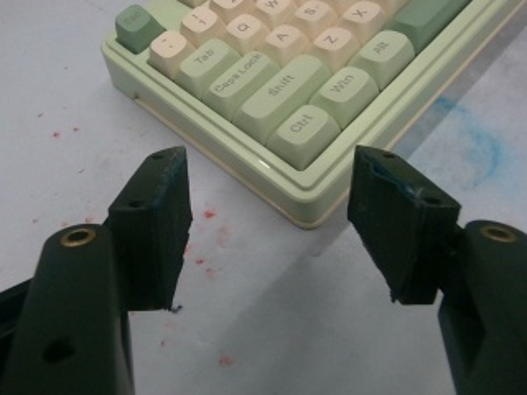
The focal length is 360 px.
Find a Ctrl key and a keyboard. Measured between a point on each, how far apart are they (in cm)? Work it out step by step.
Ctrl key: at (308, 130), depth ~ 12.7 cm
Keyboard: at (284, 81), depth ~ 13.9 cm
Difference in the image plane ~ 2.3 cm
Depth difference = 13.9 - 12.7 = 1.2 cm
Total distance = sqrt(difference in the image plane**2 + depth difference**2) = sqrt(2.3**2 + 1.2**2) = 2.6 cm
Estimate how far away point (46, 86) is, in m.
0.222
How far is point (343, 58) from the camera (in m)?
0.142
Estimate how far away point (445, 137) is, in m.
0.146
